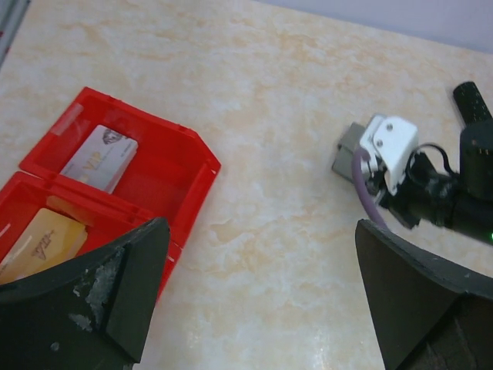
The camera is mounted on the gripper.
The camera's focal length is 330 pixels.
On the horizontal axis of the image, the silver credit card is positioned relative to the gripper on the left.
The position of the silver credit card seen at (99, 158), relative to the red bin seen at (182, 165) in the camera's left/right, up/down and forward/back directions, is 91 millimetres left, 6 millimetres up and 43 millimetres back.
